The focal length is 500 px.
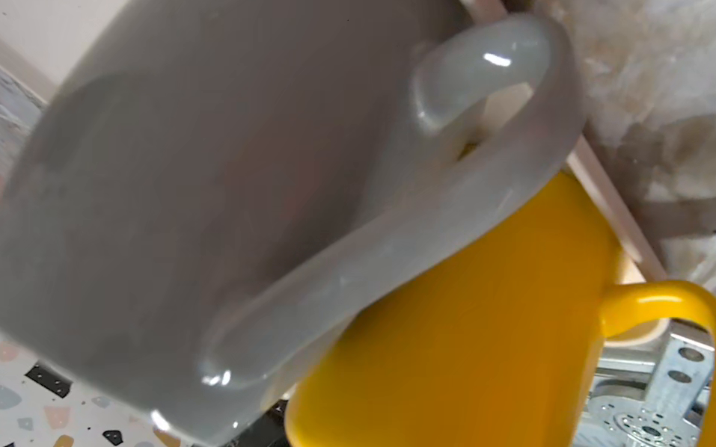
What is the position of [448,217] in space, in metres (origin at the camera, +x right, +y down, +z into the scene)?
(0.015, -0.001, 0.081)

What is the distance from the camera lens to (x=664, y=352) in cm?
17.6

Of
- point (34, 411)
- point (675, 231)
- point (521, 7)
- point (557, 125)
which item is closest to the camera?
point (557, 125)

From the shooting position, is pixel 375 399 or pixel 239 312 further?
pixel 375 399

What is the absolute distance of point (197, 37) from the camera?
9.8 cm

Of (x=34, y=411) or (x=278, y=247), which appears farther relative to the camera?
(x=34, y=411)

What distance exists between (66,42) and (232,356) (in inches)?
8.94

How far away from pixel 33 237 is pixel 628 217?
132 millimetres

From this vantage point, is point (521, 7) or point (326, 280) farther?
point (521, 7)

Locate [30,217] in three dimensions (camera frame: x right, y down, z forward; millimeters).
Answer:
(-51, 0, 88)

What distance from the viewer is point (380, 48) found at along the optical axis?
0.102m

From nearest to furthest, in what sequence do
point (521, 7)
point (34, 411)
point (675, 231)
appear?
point (521, 7) < point (675, 231) < point (34, 411)

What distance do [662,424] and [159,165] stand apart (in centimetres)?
24.4

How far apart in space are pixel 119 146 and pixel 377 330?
0.068 m

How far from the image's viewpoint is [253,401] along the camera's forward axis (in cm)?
9.5

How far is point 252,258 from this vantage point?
9.0 cm

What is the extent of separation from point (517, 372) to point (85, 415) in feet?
2.440

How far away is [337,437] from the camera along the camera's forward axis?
121 millimetres

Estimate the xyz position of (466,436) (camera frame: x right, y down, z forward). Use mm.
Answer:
(26, 48, 113)

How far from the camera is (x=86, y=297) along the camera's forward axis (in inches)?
3.30

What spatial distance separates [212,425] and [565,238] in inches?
3.87

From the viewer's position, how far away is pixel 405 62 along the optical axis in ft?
0.340

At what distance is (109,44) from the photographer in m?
0.101
